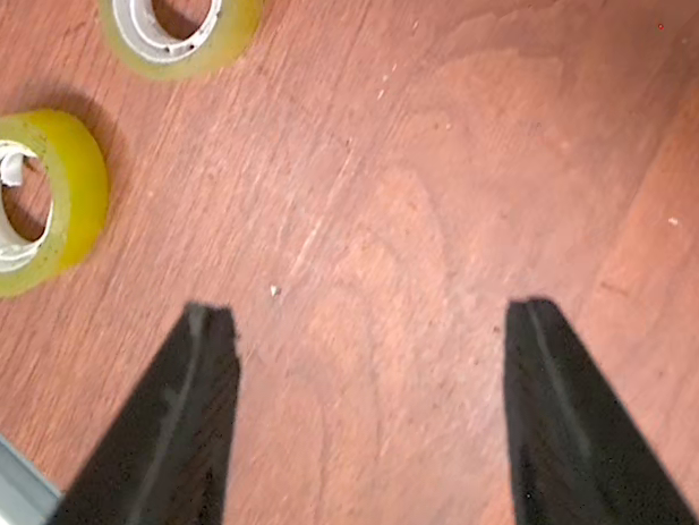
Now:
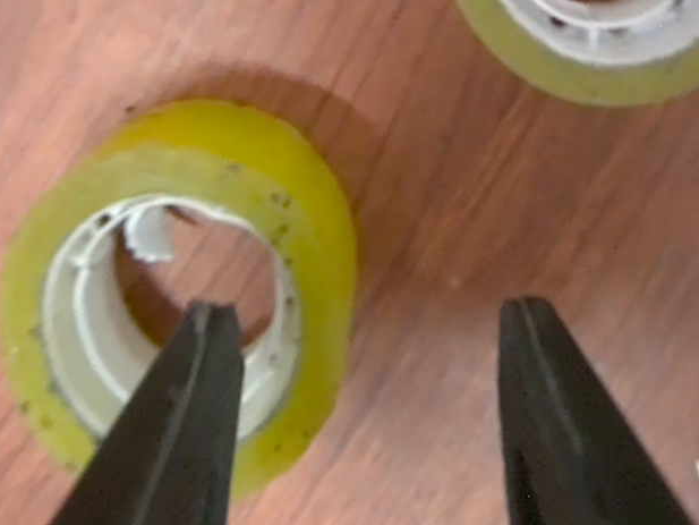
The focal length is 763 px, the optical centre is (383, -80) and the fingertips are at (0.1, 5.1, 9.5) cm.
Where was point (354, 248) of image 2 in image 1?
[104, 177]
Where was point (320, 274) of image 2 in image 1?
[78, 185]
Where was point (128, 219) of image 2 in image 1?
[1, 163]
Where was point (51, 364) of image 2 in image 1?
out of view
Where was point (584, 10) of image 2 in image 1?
[179, 40]
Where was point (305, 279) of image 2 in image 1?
[70, 187]
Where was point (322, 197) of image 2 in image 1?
[78, 147]
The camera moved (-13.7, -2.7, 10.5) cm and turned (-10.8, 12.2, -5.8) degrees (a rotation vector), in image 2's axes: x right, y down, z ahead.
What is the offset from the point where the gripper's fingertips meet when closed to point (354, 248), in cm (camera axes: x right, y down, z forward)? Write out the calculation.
In image 1: (104, 177)
Lens distortion: small
With the camera's turn undone = (104, 177) rotated by (10.8, -12.2, 5.8) degrees = (-102, 4)
Disparity in x = -102 − 354 = -456 px
Pixels from centre = -102 − 383 = -485 px
Depth = (focal length × move right − pixels from centre × move ahead) ÷ disparity = (763 × (-13.7) − (-485) × 10.5) ÷ (-456) = (-10453.1 − (-5092.5)) ÷ (-456) = -5360.6 ÷ (-456) = 11.8 cm
Right of the camera ≈ -0.5 cm
Down from the camera ≈ 4.8 cm
Offset = (right, down, depth) − fingertips = (-0.5, 4.8, 11.8) − (0.1, 5.1, 9.5) = (-0.6, -0.3, 2.3) cm
Would closing now pinch that exact spot? no
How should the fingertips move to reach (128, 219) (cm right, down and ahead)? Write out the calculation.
In image 1: (1, 163)
Lens distortion: small
With the camera's turn undone = (1, 163) rotated by (10.8, -12.2, 5.8) degrees = (-228, -17)
Disparity in x = -228 − 128 = -356 px
Pixels from centre = -228 − 383 = -611 px
Depth = (focal length × move right − pixels from centre × move ahead) ÷ disparity = (763 × (-13.7) − (-611) × 10.5) ÷ (-356) = (-10453.1 − (-6415.5)) ÷ (-356) = -4037.6 ÷ (-356) = 11.3 cm
Right of the camera ≈ -3.7 cm
Down from the camera ≈ 4.1 cm
Offset = (right, down, depth) − fingertips = (-3.7, 4.1, 11.3) − (0.1, 5.1, 9.5) = (-3.8, -1.0, 1.8) cm
Would closing now pinch that exact spot? no
